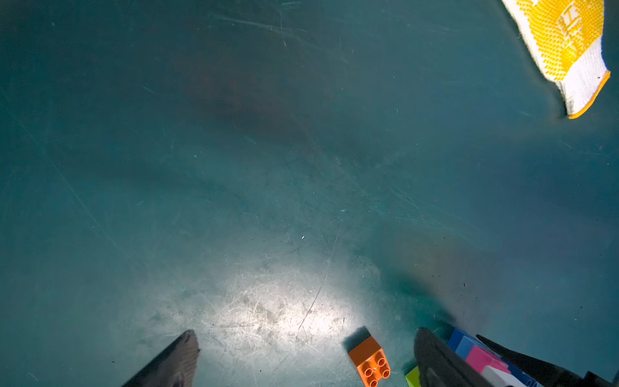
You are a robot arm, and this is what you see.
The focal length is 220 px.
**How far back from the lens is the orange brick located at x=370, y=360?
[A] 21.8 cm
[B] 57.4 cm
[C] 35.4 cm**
A

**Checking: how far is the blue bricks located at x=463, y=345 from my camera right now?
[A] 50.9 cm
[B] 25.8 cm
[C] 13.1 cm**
B

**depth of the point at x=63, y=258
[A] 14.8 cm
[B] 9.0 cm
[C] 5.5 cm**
A

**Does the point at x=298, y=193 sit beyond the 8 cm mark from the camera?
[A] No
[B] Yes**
B

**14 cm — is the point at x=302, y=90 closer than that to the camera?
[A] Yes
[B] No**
B

